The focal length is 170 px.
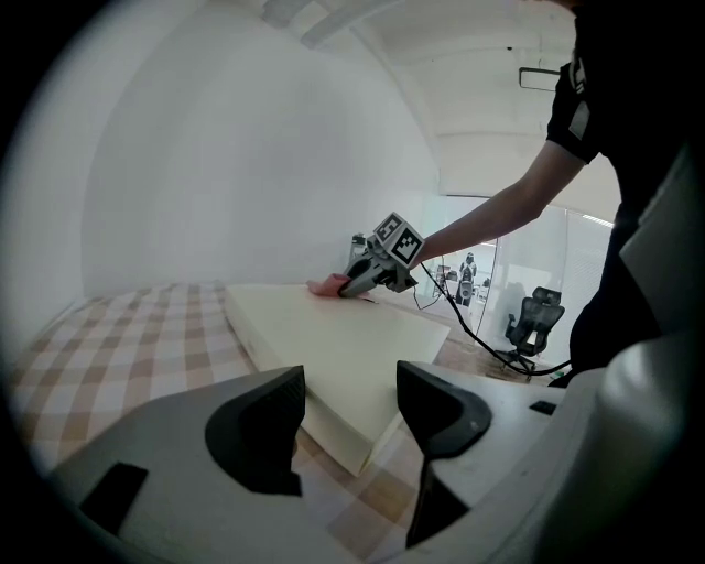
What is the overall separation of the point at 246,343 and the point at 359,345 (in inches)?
6.22

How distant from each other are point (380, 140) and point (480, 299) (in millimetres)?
2834

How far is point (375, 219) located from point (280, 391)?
3.471 feet

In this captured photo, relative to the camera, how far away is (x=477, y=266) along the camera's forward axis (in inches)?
98.88

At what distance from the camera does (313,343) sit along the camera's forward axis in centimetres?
13.1

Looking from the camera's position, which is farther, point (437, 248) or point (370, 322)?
point (437, 248)

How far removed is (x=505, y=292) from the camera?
2115mm

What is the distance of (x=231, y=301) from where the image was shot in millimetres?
181

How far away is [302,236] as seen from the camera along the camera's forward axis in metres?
0.65

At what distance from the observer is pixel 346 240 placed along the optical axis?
849mm

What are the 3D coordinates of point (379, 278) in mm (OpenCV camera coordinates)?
(54, -6, 330)

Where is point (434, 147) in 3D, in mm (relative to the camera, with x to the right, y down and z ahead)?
(1122, -1838, 1765)

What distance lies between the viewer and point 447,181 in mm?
2384

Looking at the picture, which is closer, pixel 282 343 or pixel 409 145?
pixel 282 343

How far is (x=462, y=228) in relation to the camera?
0.30 metres

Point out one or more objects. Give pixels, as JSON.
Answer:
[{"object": "office chair", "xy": [532, 313]}]

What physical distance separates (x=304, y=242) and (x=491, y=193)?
10.640 ft

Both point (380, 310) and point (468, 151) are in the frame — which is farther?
point (468, 151)
